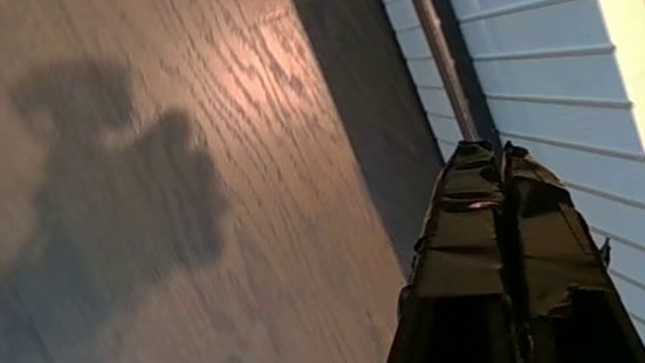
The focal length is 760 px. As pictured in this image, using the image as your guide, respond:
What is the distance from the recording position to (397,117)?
0.683 metres

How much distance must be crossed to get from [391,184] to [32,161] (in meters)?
0.300

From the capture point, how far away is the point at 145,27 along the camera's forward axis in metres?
0.646

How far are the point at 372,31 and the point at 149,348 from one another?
1.113 feet

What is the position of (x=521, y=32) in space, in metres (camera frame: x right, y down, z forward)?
(0.091, -0.068, 0.336)

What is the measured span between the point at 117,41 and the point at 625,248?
1.517 feet

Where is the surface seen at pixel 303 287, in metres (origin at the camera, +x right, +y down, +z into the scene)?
(-0.014, 0.096, 0.691)

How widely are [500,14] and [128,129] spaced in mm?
391

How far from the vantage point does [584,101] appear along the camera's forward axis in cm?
30.4

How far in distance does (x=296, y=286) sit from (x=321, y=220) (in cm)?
6.4

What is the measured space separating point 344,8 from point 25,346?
1.288 feet

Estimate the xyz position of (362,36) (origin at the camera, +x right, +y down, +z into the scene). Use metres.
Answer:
(0.038, -0.127, 0.670)

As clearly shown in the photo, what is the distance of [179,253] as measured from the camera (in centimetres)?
67.3

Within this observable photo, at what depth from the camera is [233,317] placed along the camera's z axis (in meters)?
0.686

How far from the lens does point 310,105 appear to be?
67.2 centimetres

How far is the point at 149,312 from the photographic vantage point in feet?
2.216

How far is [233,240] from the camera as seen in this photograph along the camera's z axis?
67.7cm

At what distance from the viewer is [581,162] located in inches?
12.97
